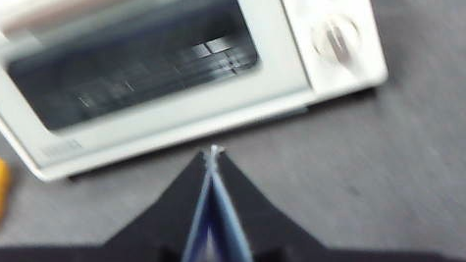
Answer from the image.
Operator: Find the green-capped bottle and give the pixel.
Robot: not in this picture
